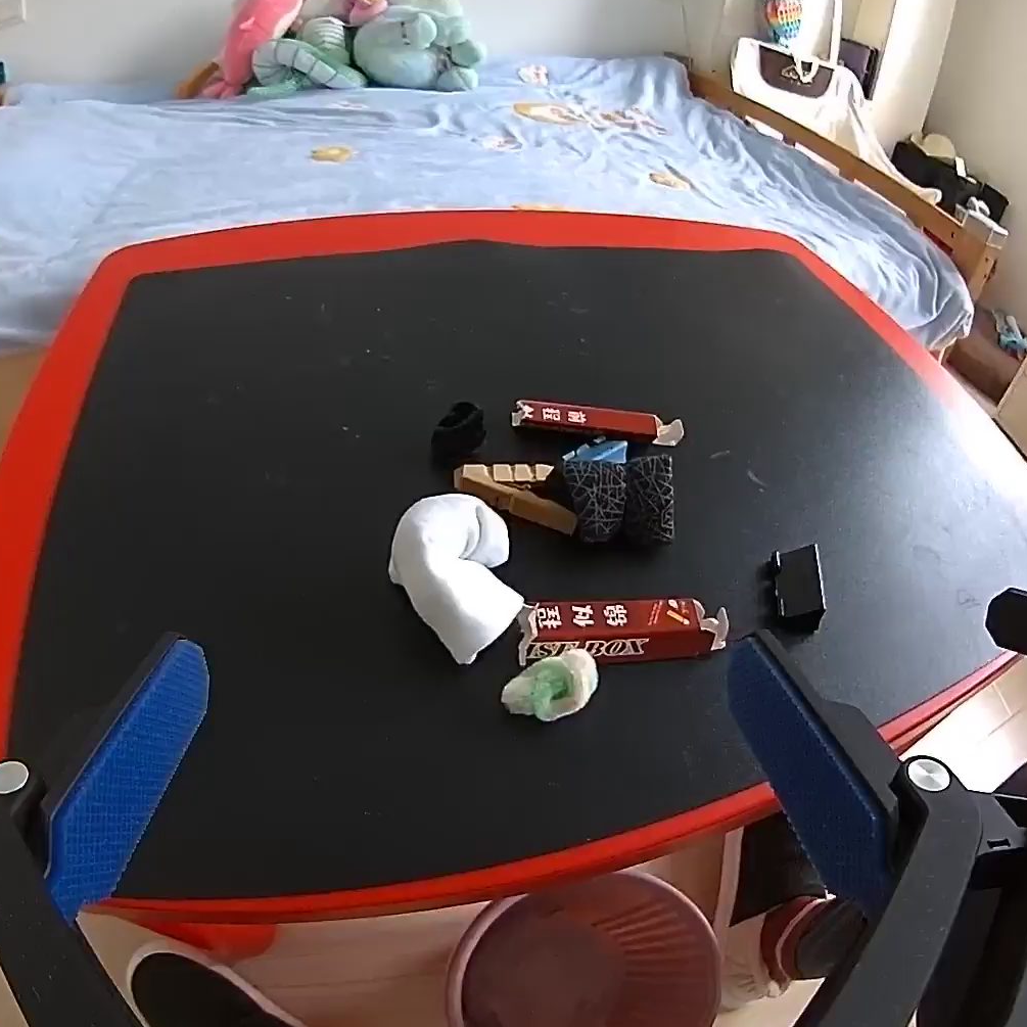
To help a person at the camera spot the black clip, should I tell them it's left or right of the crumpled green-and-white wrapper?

right

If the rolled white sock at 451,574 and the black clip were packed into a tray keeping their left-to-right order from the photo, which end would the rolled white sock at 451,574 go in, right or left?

left

